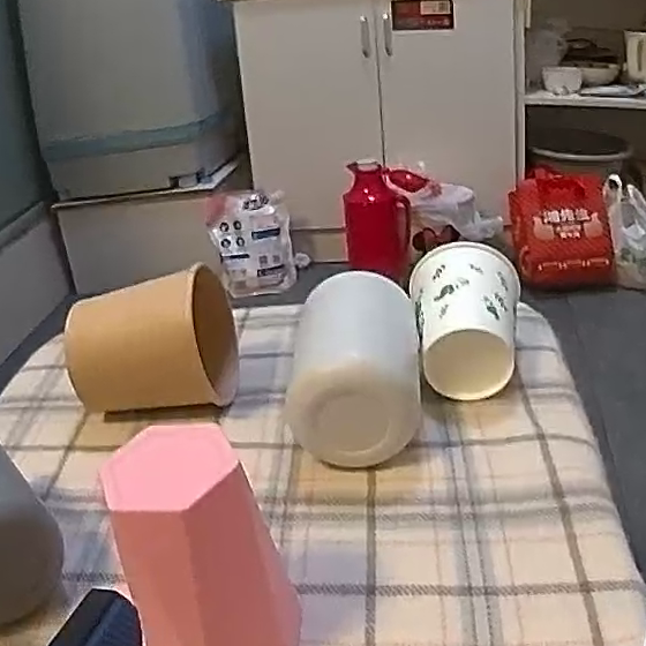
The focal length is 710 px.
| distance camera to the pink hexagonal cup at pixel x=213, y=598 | 9 inches |
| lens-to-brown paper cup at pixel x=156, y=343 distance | 15 inches |
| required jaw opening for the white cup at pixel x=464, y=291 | 2 inches |
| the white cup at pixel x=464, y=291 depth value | 16 inches |
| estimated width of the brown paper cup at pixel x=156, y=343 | 3 inches |
